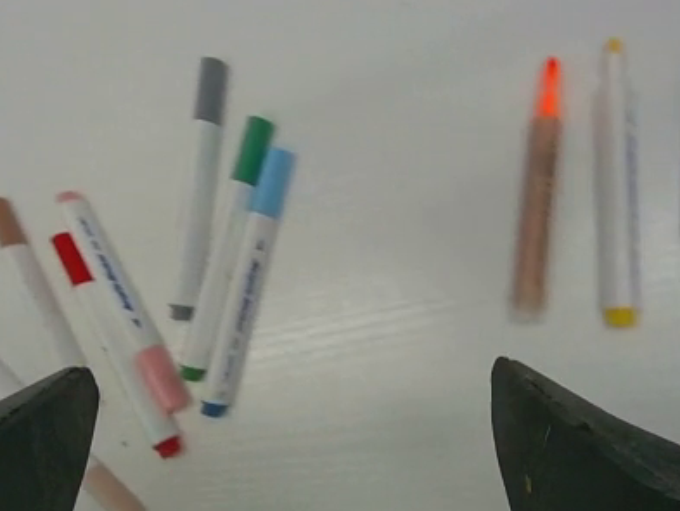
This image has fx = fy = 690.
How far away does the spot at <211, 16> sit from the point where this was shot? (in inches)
13.1

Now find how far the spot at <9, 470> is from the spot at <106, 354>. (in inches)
8.9

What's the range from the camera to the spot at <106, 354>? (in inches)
12.7

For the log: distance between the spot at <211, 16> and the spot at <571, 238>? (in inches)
7.8

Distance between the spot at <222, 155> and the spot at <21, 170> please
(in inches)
4.6

